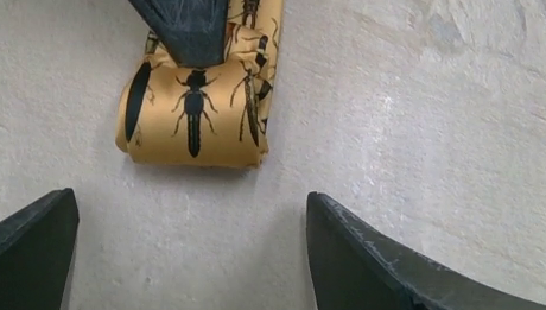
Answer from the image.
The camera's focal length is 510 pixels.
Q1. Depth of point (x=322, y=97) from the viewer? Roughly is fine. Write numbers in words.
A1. One hundred seventy-four millimetres.

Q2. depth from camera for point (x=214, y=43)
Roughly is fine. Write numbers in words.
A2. One hundred thirty-eight millimetres.

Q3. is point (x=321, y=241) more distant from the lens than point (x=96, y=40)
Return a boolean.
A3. False

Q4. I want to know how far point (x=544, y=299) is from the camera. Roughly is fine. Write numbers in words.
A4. One hundred sixty-eight millimetres.

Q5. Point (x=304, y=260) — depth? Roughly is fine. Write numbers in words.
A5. One hundred fifty-eight millimetres.

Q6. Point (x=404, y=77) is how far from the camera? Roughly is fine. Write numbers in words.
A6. One hundred eighty-one millimetres.

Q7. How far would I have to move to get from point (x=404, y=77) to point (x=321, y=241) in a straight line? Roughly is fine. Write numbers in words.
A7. Seventy-eight millimetres.

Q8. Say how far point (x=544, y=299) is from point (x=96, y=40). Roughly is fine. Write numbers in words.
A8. One hundred sixty-three millimetres.

